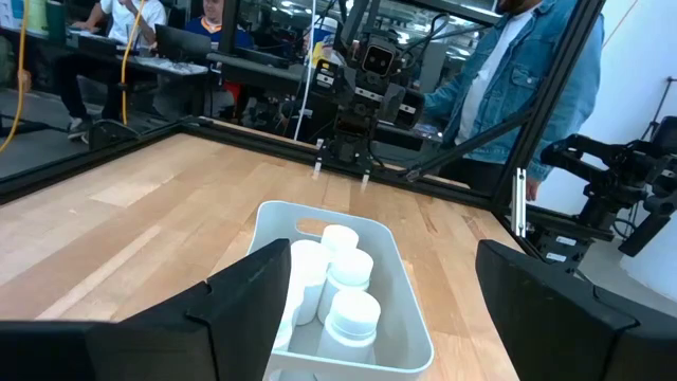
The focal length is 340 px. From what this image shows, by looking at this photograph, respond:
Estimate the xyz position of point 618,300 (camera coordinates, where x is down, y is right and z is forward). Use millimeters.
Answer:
(20, 53, 65)

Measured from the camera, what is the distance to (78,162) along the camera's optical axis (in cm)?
47.8

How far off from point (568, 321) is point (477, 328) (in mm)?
356

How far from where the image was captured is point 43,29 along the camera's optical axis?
1.946 meters

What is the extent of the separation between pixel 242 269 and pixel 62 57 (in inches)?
123.58

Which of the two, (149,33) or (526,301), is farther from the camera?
(149,33)

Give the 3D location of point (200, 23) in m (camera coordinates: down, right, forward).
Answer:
(-1.185, -0.985, 2.369)

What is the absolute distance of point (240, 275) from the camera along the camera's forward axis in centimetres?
7.8

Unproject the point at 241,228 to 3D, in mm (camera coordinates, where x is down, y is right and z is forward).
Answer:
(45, -133, 454)

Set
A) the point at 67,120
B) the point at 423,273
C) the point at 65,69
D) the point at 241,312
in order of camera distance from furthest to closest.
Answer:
the point at 67,120, the point at 65,69, the point at 423,273, the point at 241,312

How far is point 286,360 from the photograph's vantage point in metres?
0.194

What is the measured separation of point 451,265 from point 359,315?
11.61 inches

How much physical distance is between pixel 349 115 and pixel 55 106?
3.920 m

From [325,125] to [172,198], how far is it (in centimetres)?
69.9

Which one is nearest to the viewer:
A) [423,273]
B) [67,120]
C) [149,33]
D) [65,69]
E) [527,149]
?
[423,273]

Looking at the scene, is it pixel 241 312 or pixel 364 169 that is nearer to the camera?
pixel 241 312

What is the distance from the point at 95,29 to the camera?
2215 mm

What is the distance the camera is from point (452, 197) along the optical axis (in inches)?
30.73

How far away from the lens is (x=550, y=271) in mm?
79

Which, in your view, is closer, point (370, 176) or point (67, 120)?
point (370, 176)

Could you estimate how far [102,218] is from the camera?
1.296 feet

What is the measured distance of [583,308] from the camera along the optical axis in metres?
0.062

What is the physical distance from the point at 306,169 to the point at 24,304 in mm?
515
